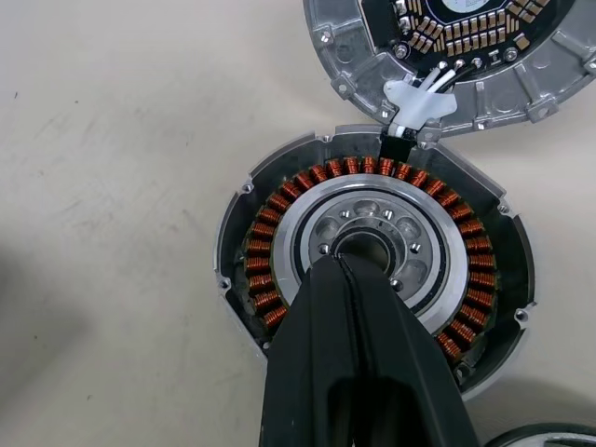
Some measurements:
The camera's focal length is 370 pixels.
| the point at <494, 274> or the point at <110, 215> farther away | The point at <110, 215>. |
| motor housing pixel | <279, 233> |
